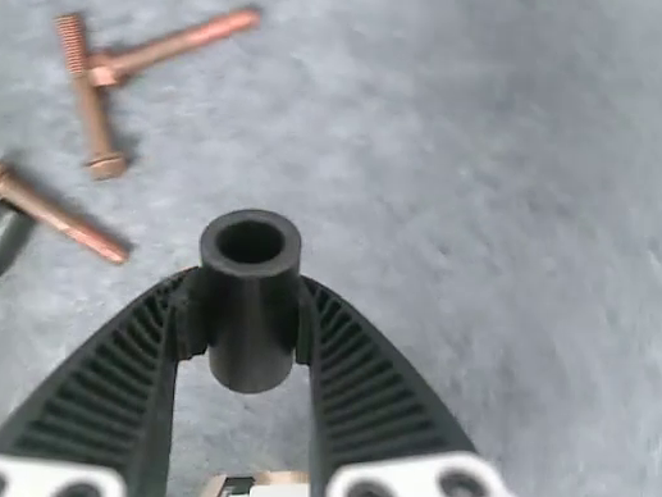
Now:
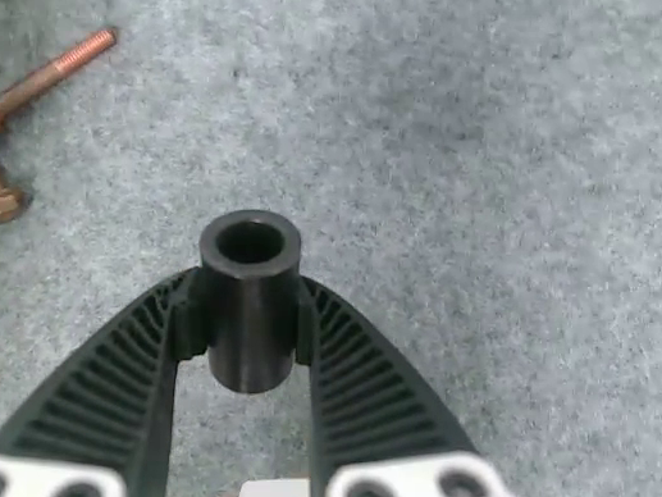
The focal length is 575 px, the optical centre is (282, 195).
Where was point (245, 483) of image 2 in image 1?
[272, 472]
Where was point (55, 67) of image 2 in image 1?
[191, 36]
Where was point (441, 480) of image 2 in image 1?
on the gripper
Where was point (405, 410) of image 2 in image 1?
on the gripper
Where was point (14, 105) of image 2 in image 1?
[139, 67]
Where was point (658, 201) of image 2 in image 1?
out of view
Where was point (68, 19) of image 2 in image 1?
out of view
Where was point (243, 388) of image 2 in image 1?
on the gripper
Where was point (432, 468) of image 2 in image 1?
on the gripper
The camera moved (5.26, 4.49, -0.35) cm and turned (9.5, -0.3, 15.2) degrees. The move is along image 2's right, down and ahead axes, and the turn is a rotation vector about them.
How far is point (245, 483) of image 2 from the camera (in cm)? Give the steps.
In image 1: (272, 472)
Lens distortion: small
Without the rotation = (272, 472) rotated by (-9.5, 0.3, -15.2) degrees = (368, 591)
Disparity in x = 368 − 245 = 123 px
Pixels from centre = 368 − 282 = 86 px
Depth = (focal length × move right − pixels from centre × move ahead) ÷ disparity = (575 × 5.26 − 86 × (-0.35)) ÷ 123 = (3024.5 − (-30.1)) ÷ 123 = 3054.6 ÷ 123 = 24.8 cm
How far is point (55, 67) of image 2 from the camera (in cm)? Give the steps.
In image 1: (191, 36)
Lens distortion: small
Without the rotation = (191, 36) rotated by (-9.5, 0.3, -15.2) degrees = (171, 162)
Disparity in x = 171 − 55 = 116 px
Pixels from centre = 171 − 282 = -111 px
Depth = (focal length × move right − pixels from centre × move ahead) ÷ disparity = (575 × 5.26 − (-111) × (-0.35)) ÷ 116 = (3024.5 − 38.85) ÷ 116 = 2985.65 ÷ 116 = 25.7 cm
